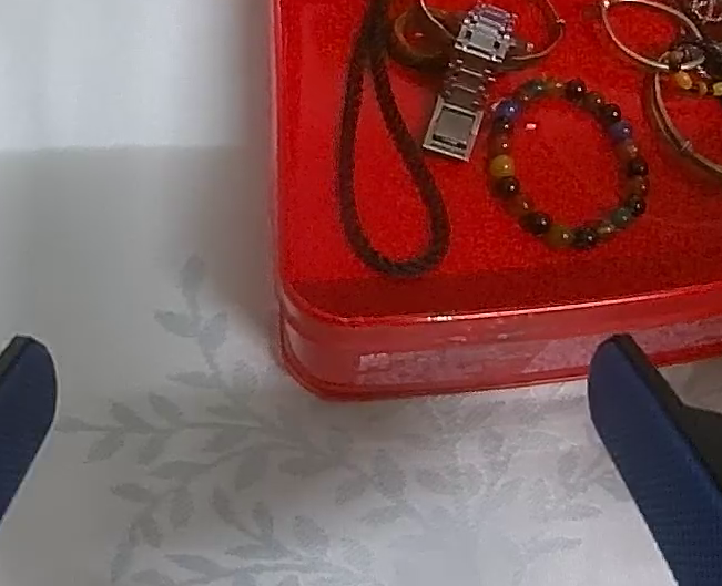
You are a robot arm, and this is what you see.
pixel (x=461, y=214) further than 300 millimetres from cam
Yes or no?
No

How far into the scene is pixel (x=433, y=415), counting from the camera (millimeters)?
193 millimetres

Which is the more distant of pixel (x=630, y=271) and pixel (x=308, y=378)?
Pixel (x=630, y=271)

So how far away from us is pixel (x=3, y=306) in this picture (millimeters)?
197 millimetres

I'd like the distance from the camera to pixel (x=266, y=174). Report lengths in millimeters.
218 millimetres

